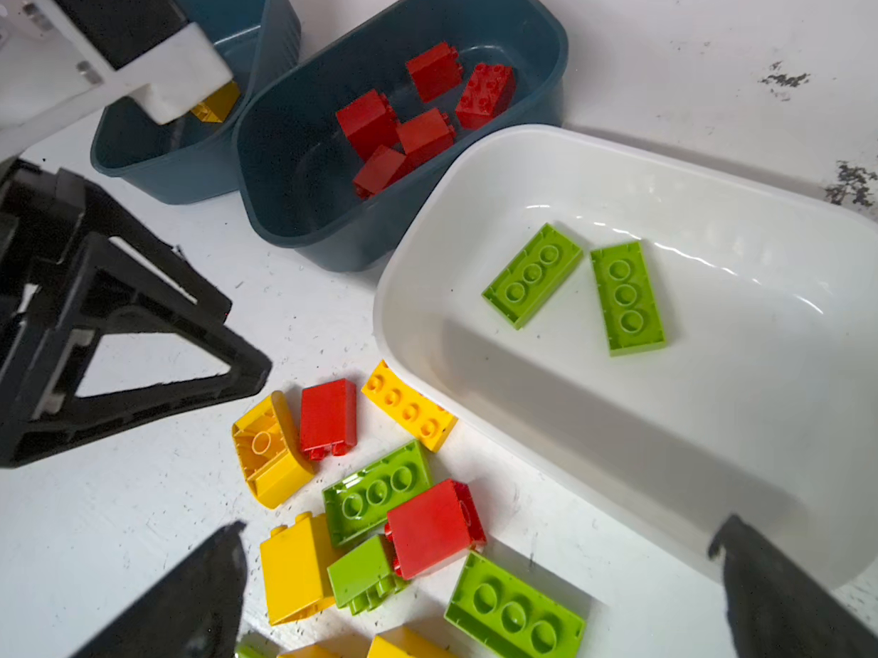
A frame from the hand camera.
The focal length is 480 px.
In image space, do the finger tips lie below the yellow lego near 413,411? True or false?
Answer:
True.
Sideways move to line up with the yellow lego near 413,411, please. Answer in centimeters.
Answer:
Relative to the jaws, the side-to-side position of the yellow lego near 413,411 is 4.1 cm to the left.
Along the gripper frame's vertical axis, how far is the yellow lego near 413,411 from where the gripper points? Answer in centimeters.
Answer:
For the arm to point straight at the yellow lego near 413,411, its up/down shift in the gripper frame is 11.4 cm down.
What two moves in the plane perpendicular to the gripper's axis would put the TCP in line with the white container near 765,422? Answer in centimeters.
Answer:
The alignment correction needed for the white container near 765,422 in the gripper's own frame is 14.6 cm to the right and 8.8 cm down.
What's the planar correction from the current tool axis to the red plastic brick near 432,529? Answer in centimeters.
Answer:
The sideways and vertical offset from the gripper's axis to the red plastic brick near 432,529 is 2.5 cm to the left and 13.0 cm down.
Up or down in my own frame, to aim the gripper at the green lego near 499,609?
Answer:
In gripper coordinates, the vertical direction toward the green lego near 499,609 is down.
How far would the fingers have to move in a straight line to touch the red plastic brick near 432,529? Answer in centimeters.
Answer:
The red plastic brick near 432,529 sits 16.7 cm from the gripper's fingertips.
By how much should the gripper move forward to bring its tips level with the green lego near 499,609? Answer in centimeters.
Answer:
The forward distance from the fingertips along the gripper's pointing direction to the green lego near 499,609 is 8.2 cm.
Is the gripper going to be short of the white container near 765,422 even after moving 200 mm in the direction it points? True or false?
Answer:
false
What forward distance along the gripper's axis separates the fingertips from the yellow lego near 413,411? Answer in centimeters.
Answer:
Along the gripper's pointing direction, the yellow lego near 413,411 lies ahead of the fingertips by 16.4 cm.
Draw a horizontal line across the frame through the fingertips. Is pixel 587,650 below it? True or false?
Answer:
True.
